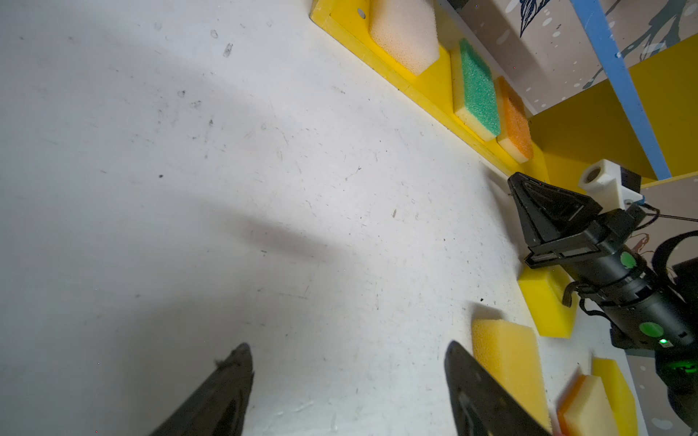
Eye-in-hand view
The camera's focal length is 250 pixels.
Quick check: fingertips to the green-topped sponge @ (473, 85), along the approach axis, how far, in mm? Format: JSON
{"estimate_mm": 274}
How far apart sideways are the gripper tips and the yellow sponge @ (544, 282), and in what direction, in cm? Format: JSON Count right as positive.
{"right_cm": 23.8}
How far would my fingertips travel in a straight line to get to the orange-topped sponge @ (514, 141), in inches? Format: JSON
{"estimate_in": 14.9}
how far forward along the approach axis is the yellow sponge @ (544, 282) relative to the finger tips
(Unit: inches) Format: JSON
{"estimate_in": 6.4}
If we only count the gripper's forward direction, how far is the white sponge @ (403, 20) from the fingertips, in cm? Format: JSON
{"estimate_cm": 21.1}
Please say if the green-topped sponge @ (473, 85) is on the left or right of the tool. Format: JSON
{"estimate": "right"}
